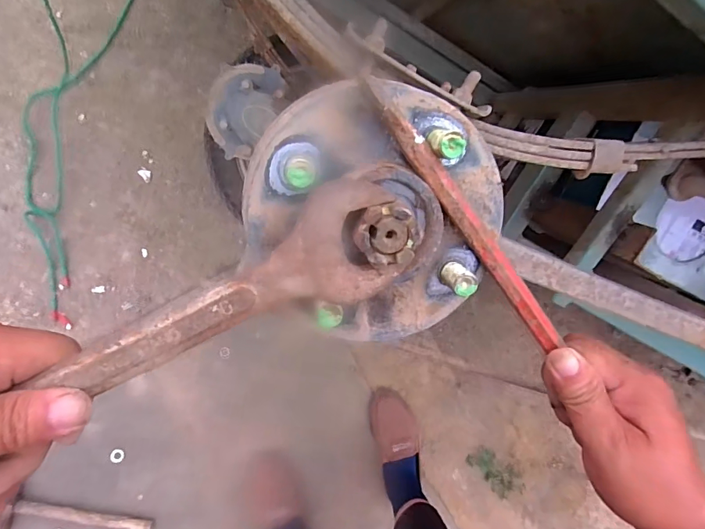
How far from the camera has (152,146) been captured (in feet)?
3.162

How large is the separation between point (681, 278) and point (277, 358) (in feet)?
2.423

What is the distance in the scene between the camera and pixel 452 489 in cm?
100.9

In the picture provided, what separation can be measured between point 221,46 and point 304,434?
0.874m

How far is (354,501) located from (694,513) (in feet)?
2.720

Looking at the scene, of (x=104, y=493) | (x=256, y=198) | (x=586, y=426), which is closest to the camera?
(x=256, y=198)

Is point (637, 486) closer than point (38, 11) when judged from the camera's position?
Yes

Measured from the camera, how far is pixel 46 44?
97.7 centimetres

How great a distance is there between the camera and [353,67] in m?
0.285

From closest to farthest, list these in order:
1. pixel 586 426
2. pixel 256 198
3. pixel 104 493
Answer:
pixel 256 198 → pixel 586 426 → pixel 104 493

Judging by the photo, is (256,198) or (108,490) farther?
(108,490)

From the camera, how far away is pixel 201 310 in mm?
204

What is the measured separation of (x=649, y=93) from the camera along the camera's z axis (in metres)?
0.491

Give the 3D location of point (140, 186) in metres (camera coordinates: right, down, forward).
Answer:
(-0.464, -0.171, 0.968)

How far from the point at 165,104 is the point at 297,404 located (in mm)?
700

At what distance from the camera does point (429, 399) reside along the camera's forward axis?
1011 mm

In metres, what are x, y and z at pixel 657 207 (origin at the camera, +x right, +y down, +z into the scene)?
(0.383, -0.071, 0.555)

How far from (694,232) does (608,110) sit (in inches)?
7.83

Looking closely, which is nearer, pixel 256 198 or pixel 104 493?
pixel 256 198

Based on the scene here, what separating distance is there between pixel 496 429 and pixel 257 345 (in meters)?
0.576

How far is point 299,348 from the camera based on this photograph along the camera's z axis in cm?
97.9

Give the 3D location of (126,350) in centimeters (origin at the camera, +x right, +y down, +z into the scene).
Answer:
(-10.4, 4.0, 20.3)

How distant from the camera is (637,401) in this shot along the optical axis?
246 mm
